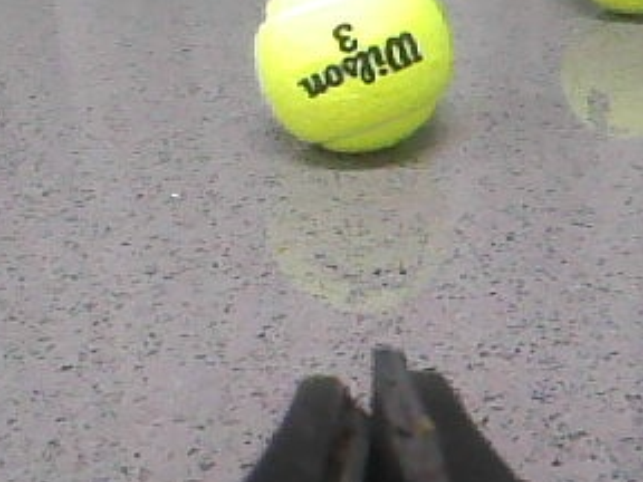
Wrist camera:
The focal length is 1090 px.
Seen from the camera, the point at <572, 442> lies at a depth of 0.240 meters.
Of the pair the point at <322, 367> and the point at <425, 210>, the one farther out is the point at <425, 210>.
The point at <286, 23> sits 0.363 meters from the camera.
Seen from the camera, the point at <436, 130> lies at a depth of 0.406 meters.
